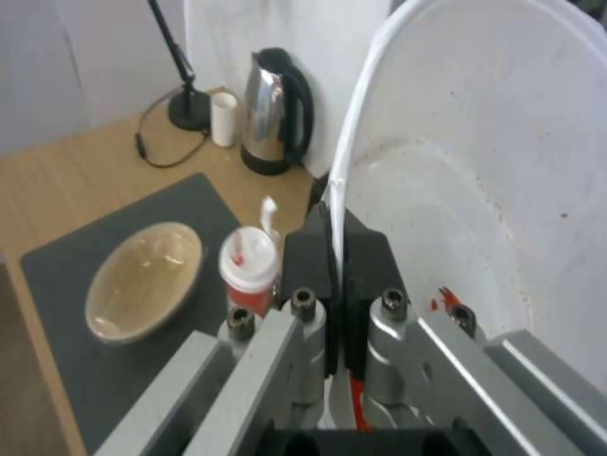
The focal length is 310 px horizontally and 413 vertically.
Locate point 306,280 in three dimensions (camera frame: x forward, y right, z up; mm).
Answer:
(98, 1, -13)

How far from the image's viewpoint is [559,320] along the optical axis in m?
0.18

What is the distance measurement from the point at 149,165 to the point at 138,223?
15.8 centimetres

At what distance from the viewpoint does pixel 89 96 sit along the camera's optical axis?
1178 mm

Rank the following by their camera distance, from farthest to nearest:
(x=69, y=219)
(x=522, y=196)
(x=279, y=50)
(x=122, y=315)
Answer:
(x=279, y=50), (x=69, y=219), (x=122, y=315), (x=522, y=196)

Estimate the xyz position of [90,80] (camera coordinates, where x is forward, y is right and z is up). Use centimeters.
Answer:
(115.2, -81.0, 41.4)

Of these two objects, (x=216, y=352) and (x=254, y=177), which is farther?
(x=254, y=177)

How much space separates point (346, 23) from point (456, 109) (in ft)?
1.84

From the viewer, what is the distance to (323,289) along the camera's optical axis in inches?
3.73

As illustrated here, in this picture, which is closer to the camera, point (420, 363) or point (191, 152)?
point (420, 363)

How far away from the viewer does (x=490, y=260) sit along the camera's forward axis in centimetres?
20.0

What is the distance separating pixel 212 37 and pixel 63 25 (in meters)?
0.49

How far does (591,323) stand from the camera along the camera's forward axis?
0.18 meters

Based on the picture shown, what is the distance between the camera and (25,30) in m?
0.99

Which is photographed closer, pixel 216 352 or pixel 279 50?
pixel 216 352

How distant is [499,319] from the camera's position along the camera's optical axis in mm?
197

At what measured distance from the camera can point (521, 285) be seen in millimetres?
197

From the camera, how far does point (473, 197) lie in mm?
202

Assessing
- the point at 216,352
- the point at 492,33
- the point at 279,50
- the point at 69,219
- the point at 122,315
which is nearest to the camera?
the point at 216,352

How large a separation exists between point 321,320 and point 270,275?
37.2 cm

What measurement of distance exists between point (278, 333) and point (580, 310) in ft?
0.65

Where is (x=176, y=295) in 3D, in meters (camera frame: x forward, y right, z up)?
(0.554, -0.233, -0.094)
